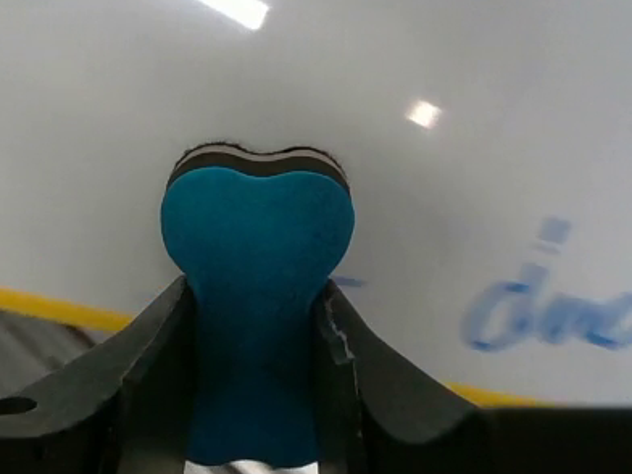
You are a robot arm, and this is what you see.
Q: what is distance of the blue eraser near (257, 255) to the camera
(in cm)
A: 12.2 centimeters
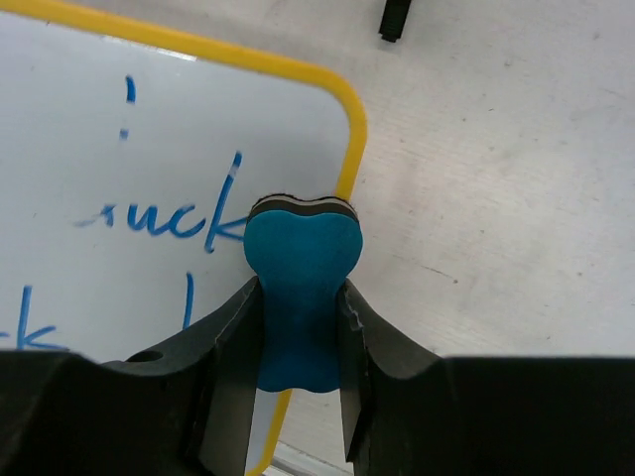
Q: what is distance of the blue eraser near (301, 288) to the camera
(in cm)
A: 12.8 centimeters
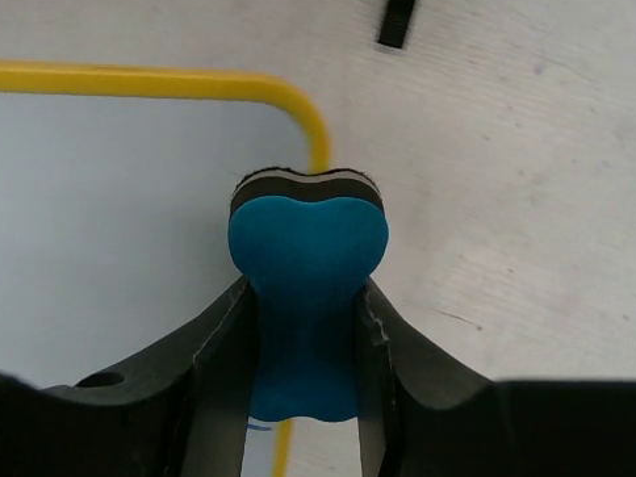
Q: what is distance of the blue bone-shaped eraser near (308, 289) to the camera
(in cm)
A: 12.7 centimeters
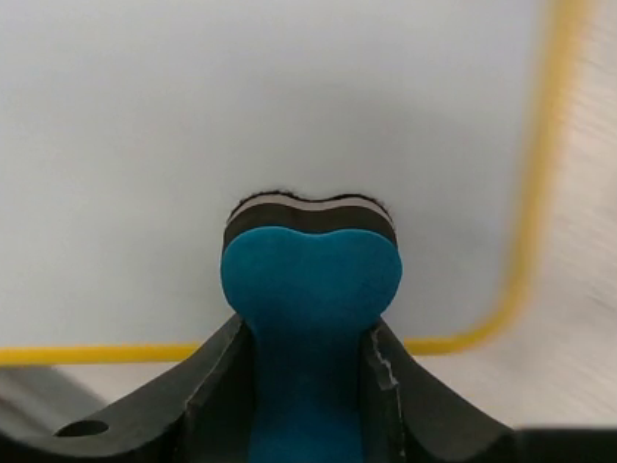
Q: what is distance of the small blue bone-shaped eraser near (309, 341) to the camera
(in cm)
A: 12.5 centimeters
